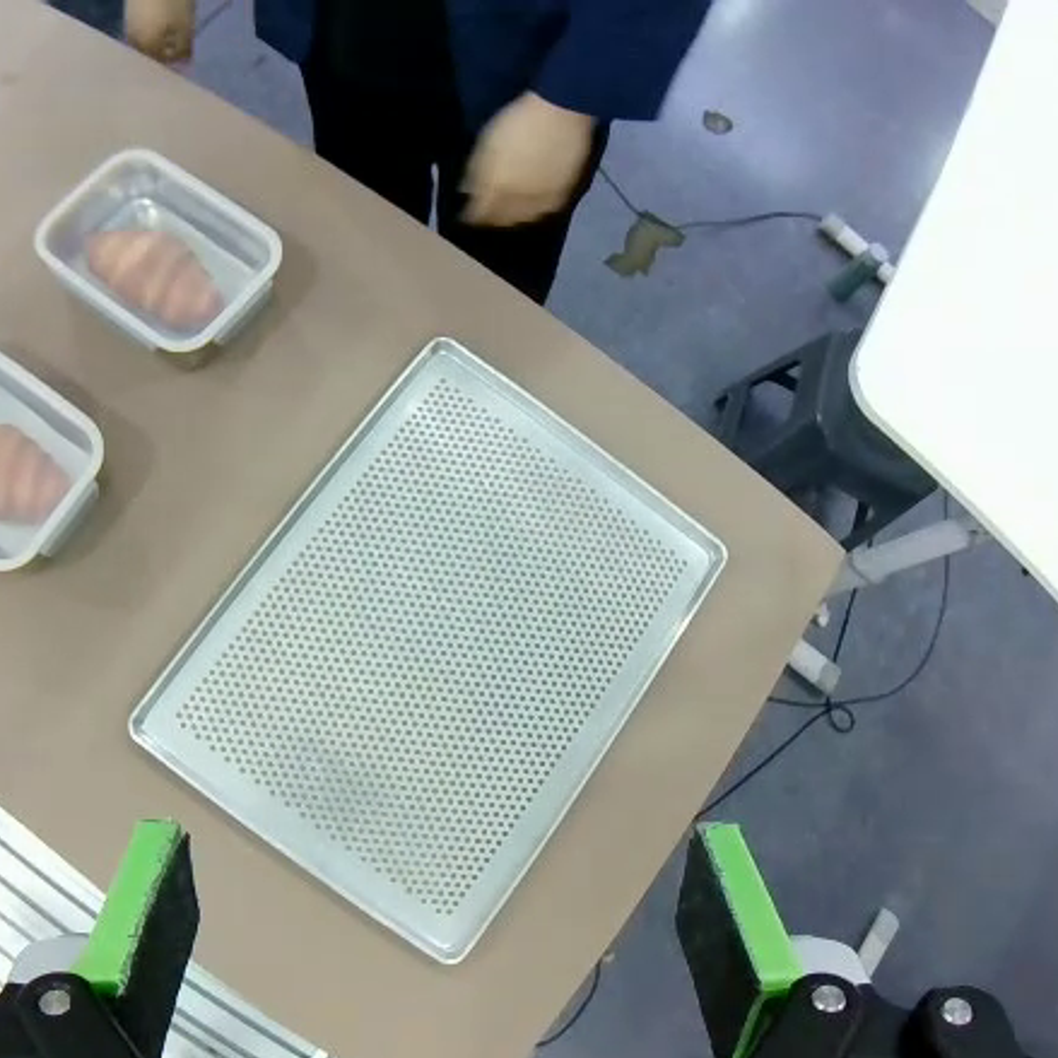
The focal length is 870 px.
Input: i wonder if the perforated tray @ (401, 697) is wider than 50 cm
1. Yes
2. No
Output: 2
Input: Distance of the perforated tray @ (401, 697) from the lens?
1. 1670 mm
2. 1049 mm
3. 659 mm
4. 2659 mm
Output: 3
